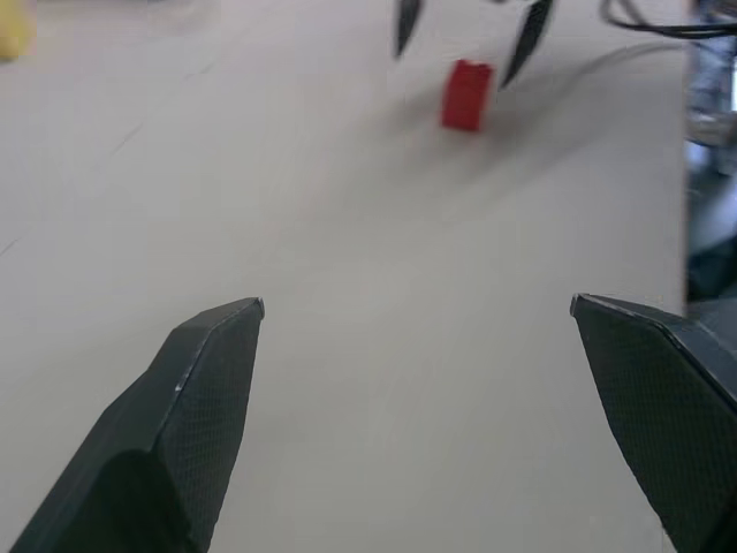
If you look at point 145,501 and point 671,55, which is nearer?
point 145,501

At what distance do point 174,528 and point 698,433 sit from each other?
0.242 ft

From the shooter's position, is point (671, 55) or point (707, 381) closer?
point (707, 381)

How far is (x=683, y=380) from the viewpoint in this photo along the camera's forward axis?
66 mm

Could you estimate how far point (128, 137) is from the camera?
35.2cm

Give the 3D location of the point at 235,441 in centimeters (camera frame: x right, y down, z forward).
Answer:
(-2.3, 2.9, 8.0)

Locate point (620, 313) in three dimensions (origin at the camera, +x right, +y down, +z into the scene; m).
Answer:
(0.046, 0.007, 0.083)

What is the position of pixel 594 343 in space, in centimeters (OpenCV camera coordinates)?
(4.6, 1.3, 9.3)

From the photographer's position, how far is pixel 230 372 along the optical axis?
3.12 inches

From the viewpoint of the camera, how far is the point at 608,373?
87 millimetres

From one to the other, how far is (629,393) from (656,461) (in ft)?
0.038

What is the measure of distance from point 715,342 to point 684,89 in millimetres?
379

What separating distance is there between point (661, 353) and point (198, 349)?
7.2 cm

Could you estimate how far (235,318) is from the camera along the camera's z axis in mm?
84

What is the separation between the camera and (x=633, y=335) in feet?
0.255

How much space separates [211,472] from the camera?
0.069m

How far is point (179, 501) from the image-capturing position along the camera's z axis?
0.060 meters

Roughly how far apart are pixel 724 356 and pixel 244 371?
8.1cm

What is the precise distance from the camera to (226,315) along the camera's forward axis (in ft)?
0.274

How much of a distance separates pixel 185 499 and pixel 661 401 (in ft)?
0.237
